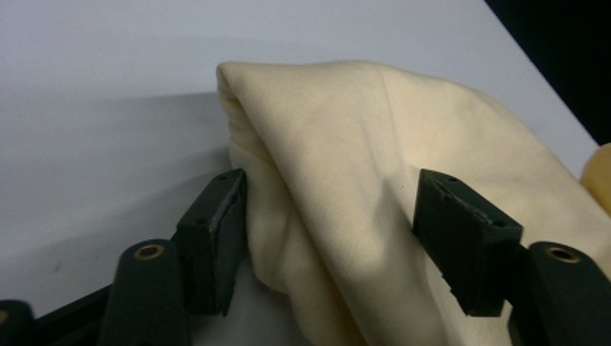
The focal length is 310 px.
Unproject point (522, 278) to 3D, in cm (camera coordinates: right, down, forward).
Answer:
(4.4, 2.2, 6.4)

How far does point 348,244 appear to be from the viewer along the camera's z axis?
7.1cm

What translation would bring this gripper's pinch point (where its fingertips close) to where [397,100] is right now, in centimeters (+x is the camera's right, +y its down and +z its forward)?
(2.6, -3.6, 0.7)

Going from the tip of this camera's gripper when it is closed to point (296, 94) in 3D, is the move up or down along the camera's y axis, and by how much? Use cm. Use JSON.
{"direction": "up", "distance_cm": 2.8}

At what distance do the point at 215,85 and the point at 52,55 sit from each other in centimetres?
5.5

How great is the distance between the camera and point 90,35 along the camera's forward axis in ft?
0.374

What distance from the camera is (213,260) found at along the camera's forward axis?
0.206 feet

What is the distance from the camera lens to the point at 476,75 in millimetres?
296

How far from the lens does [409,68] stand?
23.5cm

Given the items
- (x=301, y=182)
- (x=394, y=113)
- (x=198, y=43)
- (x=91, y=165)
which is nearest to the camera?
(x=301, y=182)

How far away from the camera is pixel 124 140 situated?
0.104 meters

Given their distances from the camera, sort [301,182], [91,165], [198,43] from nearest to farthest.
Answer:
[301,182], [91,165], [198,43]

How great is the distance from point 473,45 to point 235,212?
0.356m

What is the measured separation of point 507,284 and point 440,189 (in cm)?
2.6

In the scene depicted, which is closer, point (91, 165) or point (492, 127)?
point (91, 165)

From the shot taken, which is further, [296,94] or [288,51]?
[288,51]

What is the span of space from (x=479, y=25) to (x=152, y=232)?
16.99 inches

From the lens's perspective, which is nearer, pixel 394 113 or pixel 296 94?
pixel 296 94

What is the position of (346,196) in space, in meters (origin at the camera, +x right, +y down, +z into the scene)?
(0.010, 0.006, 0.075)

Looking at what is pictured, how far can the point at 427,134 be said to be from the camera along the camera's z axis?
0.134m

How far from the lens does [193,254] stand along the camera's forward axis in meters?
0.062

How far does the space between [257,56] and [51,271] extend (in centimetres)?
11.9

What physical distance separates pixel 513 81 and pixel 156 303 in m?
0.408

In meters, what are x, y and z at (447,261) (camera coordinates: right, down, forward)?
(0.036, 0.022, 0.078)

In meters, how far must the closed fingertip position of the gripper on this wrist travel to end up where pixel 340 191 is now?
0.039

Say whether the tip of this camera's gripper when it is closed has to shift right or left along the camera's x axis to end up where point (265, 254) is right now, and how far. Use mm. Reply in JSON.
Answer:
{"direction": "left", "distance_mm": 20}

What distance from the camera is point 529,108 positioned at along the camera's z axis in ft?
1.073
